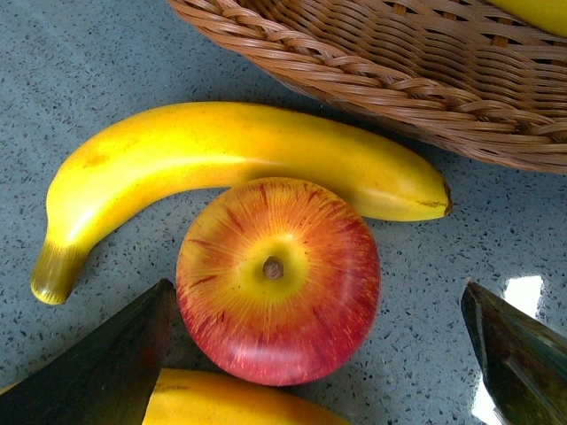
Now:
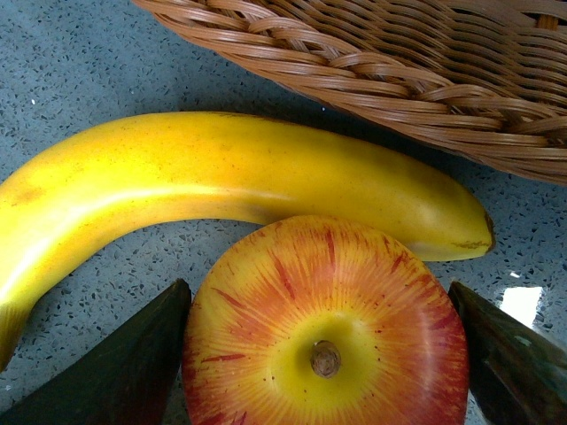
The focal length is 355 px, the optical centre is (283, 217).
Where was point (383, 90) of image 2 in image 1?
[363, 82]
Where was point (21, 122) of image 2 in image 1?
[75, 112]
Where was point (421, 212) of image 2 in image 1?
[394, 178]
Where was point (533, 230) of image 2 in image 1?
[488, 202]
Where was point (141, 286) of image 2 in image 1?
[172, 240]
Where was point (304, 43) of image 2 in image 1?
[307, 49]
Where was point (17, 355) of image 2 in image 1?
[73, 292]
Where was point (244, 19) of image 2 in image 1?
[263, 31]
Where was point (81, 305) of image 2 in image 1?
[125, 254]
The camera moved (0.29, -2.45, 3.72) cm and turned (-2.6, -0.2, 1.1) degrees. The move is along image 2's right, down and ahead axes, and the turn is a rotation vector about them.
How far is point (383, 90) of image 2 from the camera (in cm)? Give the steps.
In image 1: (363, 82)
Lens distortion: small
With the camera's turn undone = (363, 82) rotated by (2.6, 0.2, -1.1) degrees = (363, 62)
Shift in y = 62 - 90 = -28 px
Pixels from centre = 62 - 217 = -155 px
Depth = (focal length * move down - pixels from centre * move ahead) / shift = (355 * (-2.45) - (-155) * 3.72) / (-28) = (-869.75 - (-576.6)) / (-28) = -293.15 / (-28) = 10.5 cm
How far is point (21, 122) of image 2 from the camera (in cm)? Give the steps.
In image 1: (75, 112)
Lens distortion: small
With the camera's turn undone = (75, 112) rotated by (2.6, 0.2, -1.1) degrees = (72, 99)
Shift in x = 72 - 21 = 51 px
Pixels from centre = 72 - 283 = -211 px
Depth = (focal length * move right - pixels from centre * move ahead) / shift = (355 * 0.29 - (-211) * 3.72) / 51 = (102.95 - (-784.92)) / 51 = 887.87 / 51 = 17.4 cm
